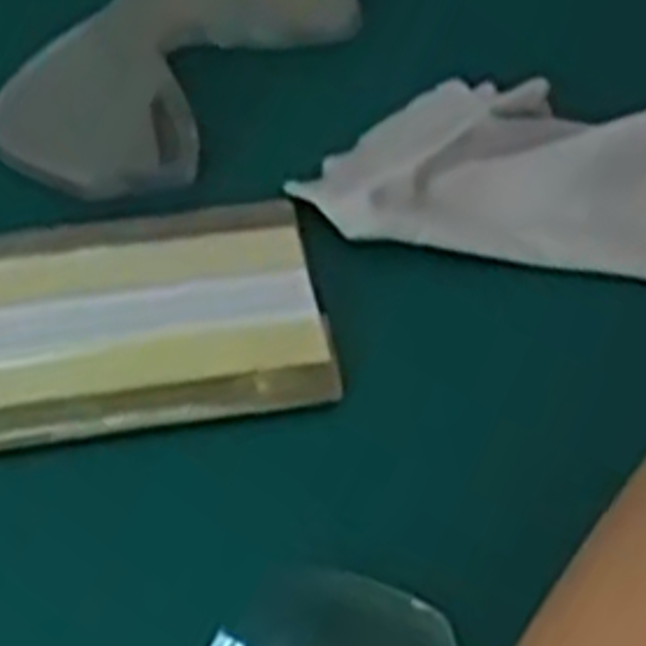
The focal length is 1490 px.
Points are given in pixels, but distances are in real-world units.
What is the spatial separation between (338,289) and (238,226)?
41 mm

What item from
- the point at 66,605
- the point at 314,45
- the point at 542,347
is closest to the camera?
the point at 66,605

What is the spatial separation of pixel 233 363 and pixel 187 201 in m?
0.066

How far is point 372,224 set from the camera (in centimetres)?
43.4

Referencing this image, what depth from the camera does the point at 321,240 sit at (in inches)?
17.05

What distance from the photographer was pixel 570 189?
17.54 inches

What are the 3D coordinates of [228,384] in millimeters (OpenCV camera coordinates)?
(-26, 17, 403)

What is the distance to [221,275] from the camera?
0.425 metres

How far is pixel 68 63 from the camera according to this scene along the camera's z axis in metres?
0.467

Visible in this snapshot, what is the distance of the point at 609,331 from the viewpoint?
433 mm

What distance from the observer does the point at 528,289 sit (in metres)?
0.436

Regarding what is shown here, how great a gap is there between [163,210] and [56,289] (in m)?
0.045

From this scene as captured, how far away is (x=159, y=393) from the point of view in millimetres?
402

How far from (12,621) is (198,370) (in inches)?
3.28

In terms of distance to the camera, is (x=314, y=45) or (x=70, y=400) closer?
(x=70, y=400)

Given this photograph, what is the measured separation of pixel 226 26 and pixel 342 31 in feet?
0.132

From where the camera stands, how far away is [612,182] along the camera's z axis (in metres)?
0.450

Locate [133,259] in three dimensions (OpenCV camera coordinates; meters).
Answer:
(-0.054, -0.018, 0.428)

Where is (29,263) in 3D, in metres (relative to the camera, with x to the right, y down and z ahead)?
(-0.084, -0.017, 0.422)

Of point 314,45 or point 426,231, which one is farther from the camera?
point 314,45

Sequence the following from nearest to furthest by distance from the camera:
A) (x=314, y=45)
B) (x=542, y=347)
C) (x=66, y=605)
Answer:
(x=66, y=605) → (x=542, y=347) → (x=314, y=45)

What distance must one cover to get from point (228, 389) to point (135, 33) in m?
0.135

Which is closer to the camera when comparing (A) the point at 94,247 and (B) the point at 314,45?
(A) the point at 94,247
